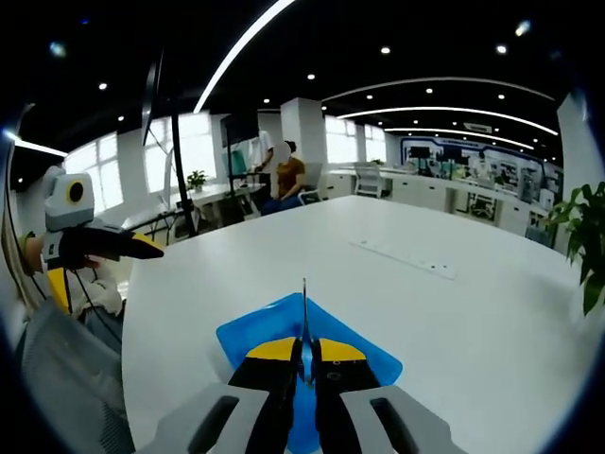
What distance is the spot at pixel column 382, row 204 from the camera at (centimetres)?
91.4 cm
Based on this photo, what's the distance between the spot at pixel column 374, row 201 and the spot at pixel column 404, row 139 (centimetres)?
641.1 cm
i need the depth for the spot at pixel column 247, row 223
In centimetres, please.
75.6 cm
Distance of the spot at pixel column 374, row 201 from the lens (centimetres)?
99.0 cm
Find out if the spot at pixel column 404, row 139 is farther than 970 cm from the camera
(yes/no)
no
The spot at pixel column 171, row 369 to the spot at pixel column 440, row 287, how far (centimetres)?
46.1 cm
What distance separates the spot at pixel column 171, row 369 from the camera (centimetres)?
18.0 cm
